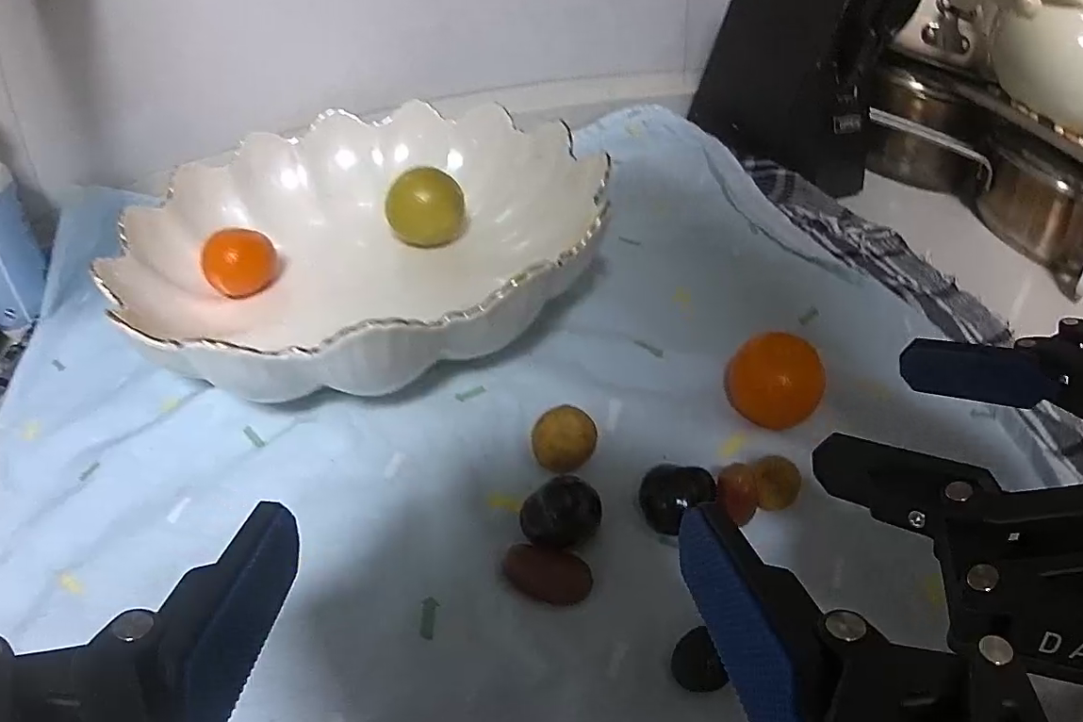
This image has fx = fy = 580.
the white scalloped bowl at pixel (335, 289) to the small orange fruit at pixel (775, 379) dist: 23.7 cm.
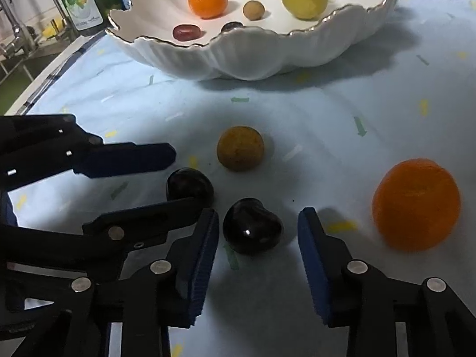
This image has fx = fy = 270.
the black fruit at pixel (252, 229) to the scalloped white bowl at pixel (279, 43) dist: 9.9 cm.
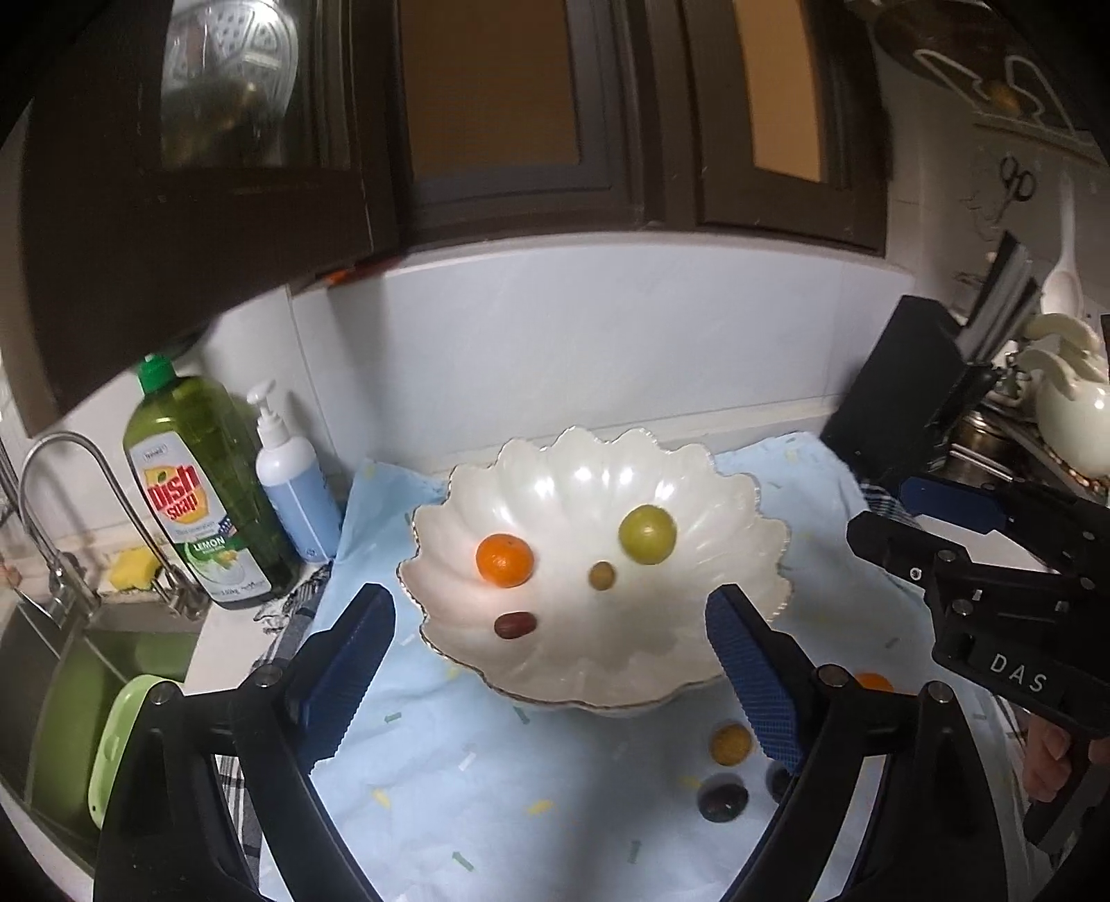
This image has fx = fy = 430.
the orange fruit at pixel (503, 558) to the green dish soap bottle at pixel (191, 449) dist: 26.6 cm.
